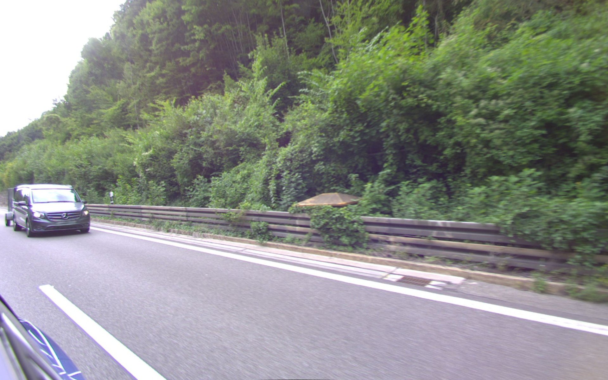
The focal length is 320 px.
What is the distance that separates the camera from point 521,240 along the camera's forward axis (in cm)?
491

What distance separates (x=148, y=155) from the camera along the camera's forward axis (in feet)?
53.6

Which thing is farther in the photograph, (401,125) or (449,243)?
(401,125)

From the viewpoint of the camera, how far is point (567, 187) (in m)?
5.71

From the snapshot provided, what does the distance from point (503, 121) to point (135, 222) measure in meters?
14.3

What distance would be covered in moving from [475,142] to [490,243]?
7.16 ft

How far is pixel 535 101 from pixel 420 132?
2.28 m

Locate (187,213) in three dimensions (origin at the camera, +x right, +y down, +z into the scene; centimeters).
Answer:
(-408, 89, 1157)

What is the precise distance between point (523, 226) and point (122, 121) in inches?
1591

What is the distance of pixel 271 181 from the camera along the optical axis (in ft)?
31.8

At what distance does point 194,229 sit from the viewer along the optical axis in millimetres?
10949

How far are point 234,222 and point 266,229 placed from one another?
1295 mm

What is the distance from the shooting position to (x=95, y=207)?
1815cm

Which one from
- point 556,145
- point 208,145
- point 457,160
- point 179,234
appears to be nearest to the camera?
point 556,145

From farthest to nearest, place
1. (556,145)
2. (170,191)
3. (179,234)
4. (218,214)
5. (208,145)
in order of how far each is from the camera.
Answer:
(170,191) → (208,145) → (179,234) → (218,214) → (556,145)

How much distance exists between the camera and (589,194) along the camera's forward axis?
5.16 metres

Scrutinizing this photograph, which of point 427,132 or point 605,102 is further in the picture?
point 427,132

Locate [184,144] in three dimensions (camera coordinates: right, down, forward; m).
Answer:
(-5.61, -2.11, 15.48)

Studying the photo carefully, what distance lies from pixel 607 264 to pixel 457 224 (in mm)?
1936

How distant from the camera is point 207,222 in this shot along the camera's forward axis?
10.7 m

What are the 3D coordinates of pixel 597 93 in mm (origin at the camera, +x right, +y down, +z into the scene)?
(5354, -1669, 5676)

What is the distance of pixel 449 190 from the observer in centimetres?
712

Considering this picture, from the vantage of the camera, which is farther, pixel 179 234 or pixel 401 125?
pixel 179 234
